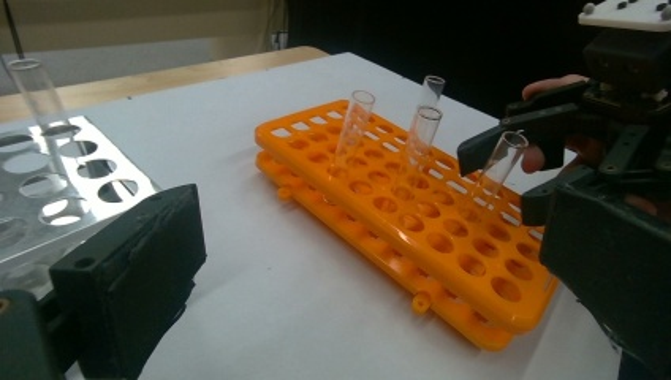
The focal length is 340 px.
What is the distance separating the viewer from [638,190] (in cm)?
17.7

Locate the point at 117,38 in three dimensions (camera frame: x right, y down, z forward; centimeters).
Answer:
(-87.5, -60.9, 137.2)

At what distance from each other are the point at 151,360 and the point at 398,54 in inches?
50.77

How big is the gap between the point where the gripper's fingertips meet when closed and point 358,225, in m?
0.149

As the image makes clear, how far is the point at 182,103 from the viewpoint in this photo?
398 mm

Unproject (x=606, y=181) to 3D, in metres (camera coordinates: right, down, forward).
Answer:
(0.143, -0.005, 0.180)

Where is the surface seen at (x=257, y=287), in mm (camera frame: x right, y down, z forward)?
(-52, 65, 229)

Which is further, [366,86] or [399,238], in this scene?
[366,86]

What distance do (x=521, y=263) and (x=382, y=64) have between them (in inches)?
49.32

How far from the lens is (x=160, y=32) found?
4.831ft

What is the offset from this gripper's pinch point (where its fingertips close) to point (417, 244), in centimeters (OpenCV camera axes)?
(4.1, 3.2, 10.2)

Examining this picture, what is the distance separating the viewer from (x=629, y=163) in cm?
18.3

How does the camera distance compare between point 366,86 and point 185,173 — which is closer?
point 185,173

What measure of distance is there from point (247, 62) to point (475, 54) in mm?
789

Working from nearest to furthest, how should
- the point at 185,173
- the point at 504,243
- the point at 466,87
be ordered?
the point at 504,243 → the point at 185,173 → the point at 466,87

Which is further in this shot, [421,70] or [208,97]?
[421,70]

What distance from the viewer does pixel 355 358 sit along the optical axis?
0.202 metres

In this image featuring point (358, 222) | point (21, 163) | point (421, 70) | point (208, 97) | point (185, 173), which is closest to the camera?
point (21, 163)

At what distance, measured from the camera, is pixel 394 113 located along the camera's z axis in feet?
1.536

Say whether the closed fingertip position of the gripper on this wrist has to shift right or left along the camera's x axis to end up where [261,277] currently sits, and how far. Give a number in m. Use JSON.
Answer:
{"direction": "left", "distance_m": 0.060}

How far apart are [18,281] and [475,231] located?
0.809ft

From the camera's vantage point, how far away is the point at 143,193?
175 millimetres

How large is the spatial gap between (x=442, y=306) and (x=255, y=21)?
186.1 centimetres

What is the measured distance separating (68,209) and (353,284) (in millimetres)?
171

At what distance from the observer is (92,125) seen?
0.696ft

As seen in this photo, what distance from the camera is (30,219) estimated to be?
151mm

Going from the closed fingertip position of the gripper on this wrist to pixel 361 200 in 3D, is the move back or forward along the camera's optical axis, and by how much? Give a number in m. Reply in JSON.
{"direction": "forward", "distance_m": 0.127}
